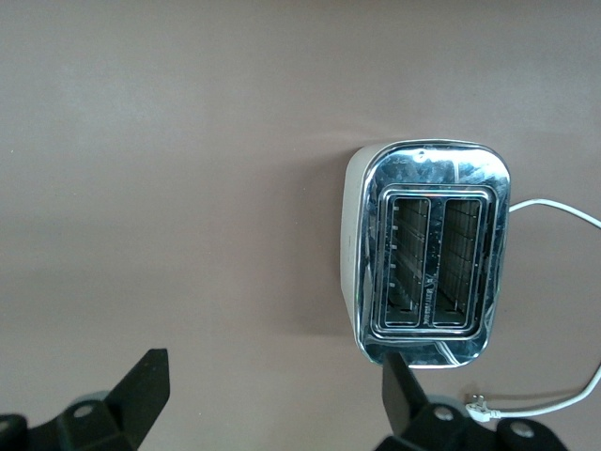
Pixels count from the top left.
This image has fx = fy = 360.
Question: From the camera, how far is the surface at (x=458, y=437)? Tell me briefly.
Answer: Looking through the camera, the surface at (x=458, y=437) is about 0.095 m away.

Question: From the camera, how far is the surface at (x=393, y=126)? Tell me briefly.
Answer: Looking through the camera, the surface at (x=393, y=126) is about 0.519 m away.

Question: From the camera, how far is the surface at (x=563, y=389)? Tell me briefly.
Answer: Looking through the camera, the surface at (x=563, y=389) is about 0.608 m away.

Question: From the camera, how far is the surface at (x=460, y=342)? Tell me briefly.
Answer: Looking through the camera, the surface at (x=460, y=342) is about 0.390 m away.

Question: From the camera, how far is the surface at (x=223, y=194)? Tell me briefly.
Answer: Looking through the camera, the surface at (x=223, y=194) is about 0.539 m away.

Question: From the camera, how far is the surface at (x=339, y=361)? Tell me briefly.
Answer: Looking through the camera, the surface at (x=339, y=361) is about 0.596 m away.

